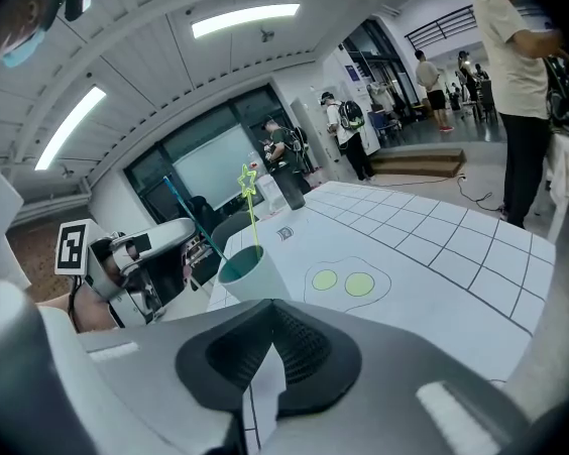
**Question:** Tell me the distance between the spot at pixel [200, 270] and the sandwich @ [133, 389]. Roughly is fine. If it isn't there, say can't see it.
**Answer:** can't see it

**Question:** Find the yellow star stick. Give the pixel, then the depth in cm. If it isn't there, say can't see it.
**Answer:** [250, 192], 21cm

